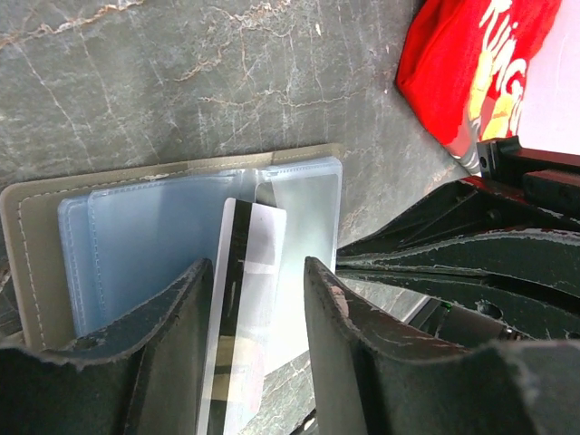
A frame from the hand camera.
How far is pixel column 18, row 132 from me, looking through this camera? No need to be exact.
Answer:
Its depth is about 9 centimeters.
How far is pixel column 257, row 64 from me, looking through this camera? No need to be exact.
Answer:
Its depth is about 16 centimeters.
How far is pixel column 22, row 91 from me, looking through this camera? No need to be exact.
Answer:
Its depth is about 9 centimeters.
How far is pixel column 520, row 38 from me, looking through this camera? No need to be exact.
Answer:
Its depth is about 43 centimeters.
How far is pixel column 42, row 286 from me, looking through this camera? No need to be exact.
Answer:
Its depth is about 11 centimeters.
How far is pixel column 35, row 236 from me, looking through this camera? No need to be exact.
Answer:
Its depth is about 10 centimeters.
